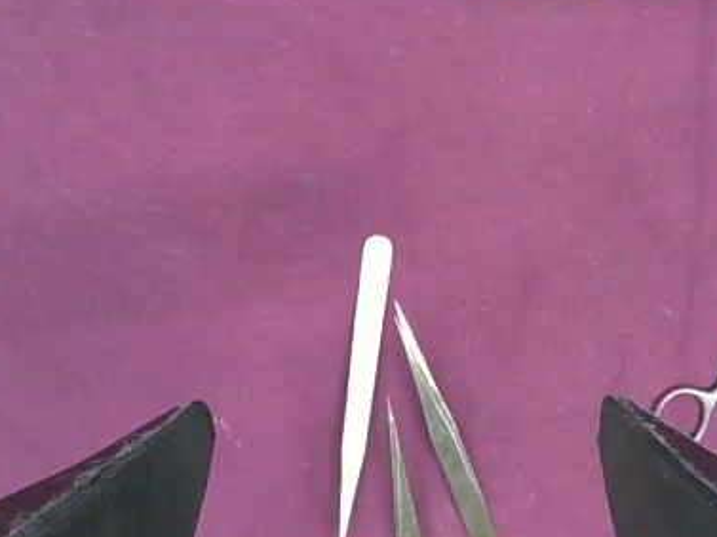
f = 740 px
How far must I translate sideways so my jaws align with the cloth at <145, 65>? I need it in centimetres.
=> left 9.0 centimeters
Question for the scene: gripper goes 30 centimeters ahead in its facing direction — is the cloth at <145, 65> still beyond it?
=> nope
